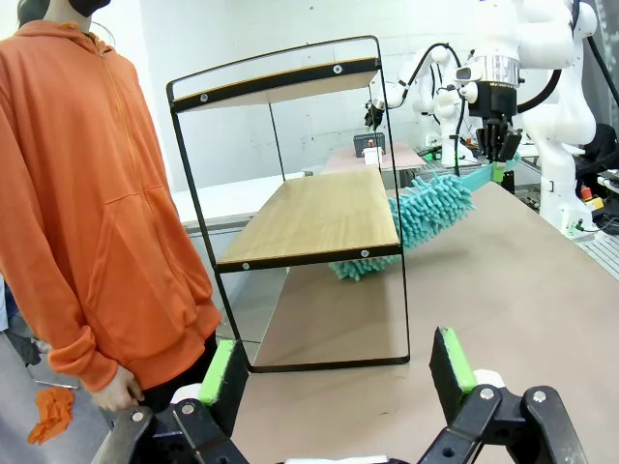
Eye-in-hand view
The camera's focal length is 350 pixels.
Q: How much distance lies between the worktop at pixel <504, 290> and the orange hoodie at pixel <87, 193>, point to point, in centimetres? Reply in plain English.
A: The distance separating the worktop at pixel <504, 290> and the orange hoodie at pixel <87, 193> is roughly 67.0 centimetres.
Q: The teal duster at pixel <426, 214> from pixel <588, 364>, distance, in centimetres? Reply in plain English.
A: The distance from the teal duster at pixel <426, 214> to pixel <588, 364> is 36.3 centimetres.
Q: Camera distance of the worktop at pixel <504, 290>, in centimetres? Reply in plain English.
A: The worktop at pixel <504, 290> sits 49.2 centimetres from the camera.
Q: Estimate depth: the teal duster at pixel <426, 214>. In centimetres, please. Reply in plain English.
A: The estimated depth of the teal duster at pixel <426, 214> from the camera is 58.1 centimetres.
